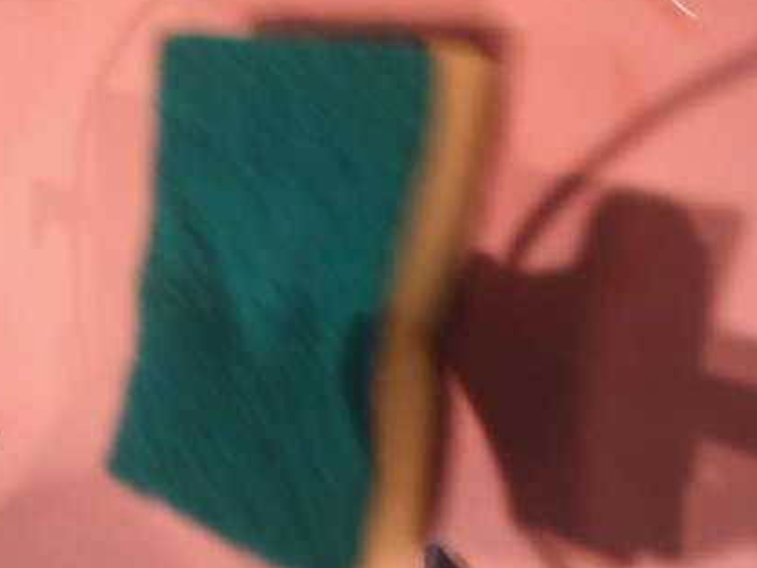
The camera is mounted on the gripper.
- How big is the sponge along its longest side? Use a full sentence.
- The longest visible dimension of the sponge is 10.6 centimeters.
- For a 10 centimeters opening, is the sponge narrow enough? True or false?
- true
